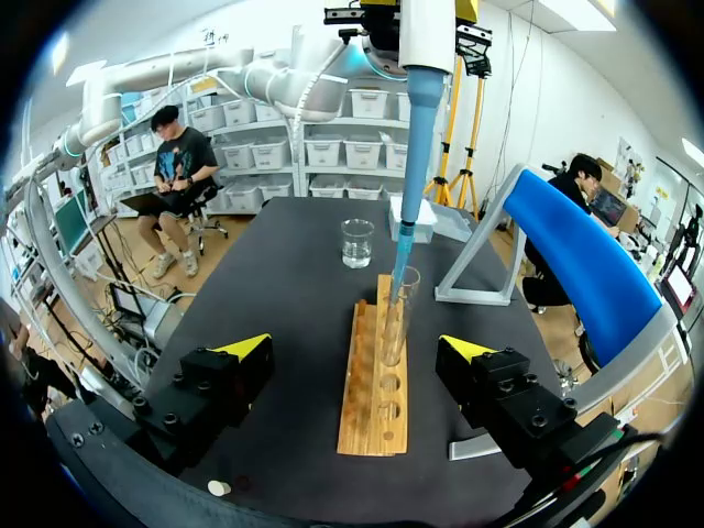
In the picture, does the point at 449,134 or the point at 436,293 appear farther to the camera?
the point at 449,134

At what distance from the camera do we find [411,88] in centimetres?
8.0

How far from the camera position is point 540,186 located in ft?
0.674

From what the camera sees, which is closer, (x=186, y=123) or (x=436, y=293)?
(x=436, y=293)

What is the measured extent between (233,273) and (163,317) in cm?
77.7

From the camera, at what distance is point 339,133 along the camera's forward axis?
182.5cm

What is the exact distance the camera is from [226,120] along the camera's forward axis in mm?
1545

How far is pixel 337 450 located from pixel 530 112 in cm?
299.7

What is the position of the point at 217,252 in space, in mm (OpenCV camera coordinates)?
(-1176, -35, 1711)

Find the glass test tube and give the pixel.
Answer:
(396, 319)

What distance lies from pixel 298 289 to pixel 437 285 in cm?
27.1

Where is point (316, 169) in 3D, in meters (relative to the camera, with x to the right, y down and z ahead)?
(-0.336, -0.723, 1.828)

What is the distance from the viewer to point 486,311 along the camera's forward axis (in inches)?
15.10

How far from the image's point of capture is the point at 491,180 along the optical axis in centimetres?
217.1

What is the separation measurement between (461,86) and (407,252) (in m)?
2.386

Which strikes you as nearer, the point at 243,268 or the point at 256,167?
the point at 243,268

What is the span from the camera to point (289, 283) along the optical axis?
17.23 inches

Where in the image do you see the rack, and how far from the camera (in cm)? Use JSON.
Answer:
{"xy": [374, 380], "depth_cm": 21.1}

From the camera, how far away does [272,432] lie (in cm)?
21.5
